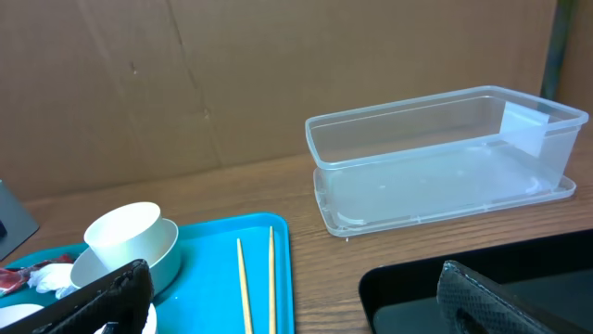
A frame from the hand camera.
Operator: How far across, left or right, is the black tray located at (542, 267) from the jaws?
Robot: 22.9 cm to the right
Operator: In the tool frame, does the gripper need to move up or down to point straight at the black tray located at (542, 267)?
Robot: down
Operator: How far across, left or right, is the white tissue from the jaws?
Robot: 29.1 cm to the left
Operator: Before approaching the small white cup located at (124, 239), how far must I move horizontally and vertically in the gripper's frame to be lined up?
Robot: 17.2 cm to the left, then 12.2 cm down
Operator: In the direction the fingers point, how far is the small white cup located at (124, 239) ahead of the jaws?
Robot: 17.1 cm
